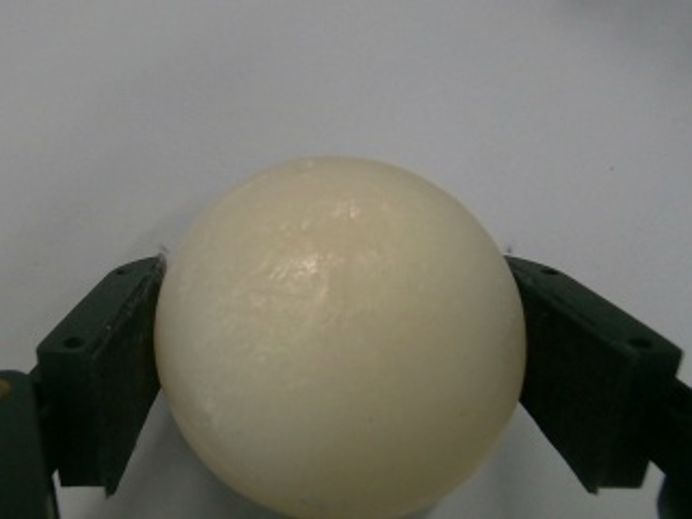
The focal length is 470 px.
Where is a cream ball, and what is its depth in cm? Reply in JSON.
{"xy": [340, 318], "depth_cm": 7.1}
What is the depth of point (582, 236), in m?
0.124
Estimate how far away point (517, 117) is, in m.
0.138
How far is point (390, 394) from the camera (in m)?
0.069
